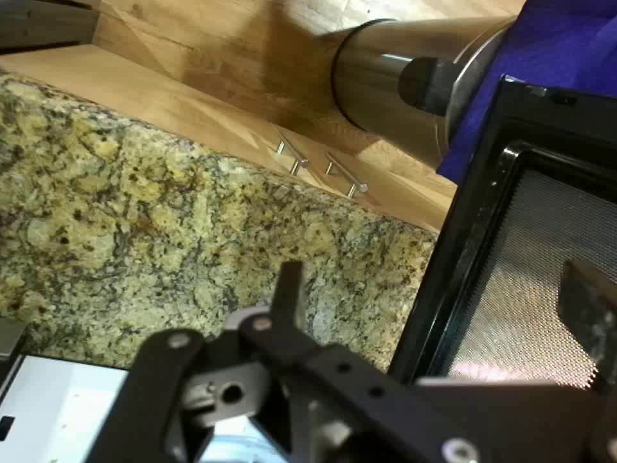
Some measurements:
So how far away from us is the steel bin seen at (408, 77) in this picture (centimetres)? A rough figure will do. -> 74 cm
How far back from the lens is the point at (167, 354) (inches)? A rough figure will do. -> 4 in
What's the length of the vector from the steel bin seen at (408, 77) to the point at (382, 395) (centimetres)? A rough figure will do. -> 72 cm
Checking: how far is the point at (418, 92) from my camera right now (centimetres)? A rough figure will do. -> 69 cm
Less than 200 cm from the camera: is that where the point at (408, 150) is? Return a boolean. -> true
